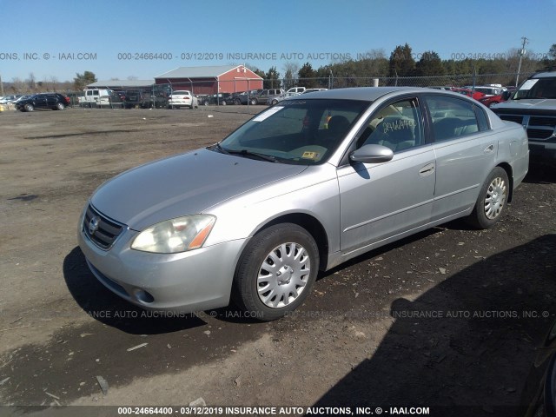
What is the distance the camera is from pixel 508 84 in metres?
37.9

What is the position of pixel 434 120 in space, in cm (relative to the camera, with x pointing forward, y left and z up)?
(412, -157, 89)

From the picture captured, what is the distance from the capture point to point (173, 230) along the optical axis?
268 centimetres

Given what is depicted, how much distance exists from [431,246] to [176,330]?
9.30 feet

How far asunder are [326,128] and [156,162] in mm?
1672

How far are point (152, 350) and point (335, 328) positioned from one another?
1311mm

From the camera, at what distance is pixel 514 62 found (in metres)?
46.0

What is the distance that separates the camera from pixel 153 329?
10.1 ft

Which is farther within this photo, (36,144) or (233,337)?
(36,144)

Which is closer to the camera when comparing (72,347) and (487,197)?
(72,347)

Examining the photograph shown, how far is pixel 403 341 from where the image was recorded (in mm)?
2875

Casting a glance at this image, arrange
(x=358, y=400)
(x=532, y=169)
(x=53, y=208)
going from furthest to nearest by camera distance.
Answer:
1. (x=532, y=169)
2. (x=53, y=208)
3. (x=358, y=400)

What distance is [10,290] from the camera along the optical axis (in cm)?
365

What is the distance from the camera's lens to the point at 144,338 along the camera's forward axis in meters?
2.96

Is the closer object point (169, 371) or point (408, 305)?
point (169, 371)

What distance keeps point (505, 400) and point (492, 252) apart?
2266 mm

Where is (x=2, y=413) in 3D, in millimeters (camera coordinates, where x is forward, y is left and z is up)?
(2309, 1550, -1150)

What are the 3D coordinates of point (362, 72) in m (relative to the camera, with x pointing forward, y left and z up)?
(46.84, -9.66, 15.50)

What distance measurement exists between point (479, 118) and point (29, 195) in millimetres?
6735

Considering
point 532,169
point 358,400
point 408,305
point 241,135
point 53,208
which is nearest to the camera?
point 358,400

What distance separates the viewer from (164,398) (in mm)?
2408

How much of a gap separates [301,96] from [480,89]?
88.6 ft

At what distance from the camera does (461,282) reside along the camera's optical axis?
3693 mm
